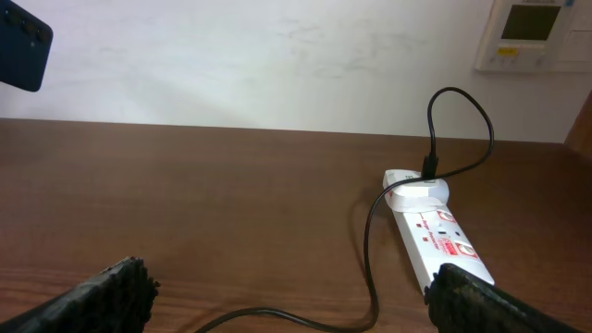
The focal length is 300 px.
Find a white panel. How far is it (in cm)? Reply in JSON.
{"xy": [531, 33], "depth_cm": 52.8}
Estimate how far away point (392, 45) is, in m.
0.547
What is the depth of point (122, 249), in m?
0.325
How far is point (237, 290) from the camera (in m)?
0.286
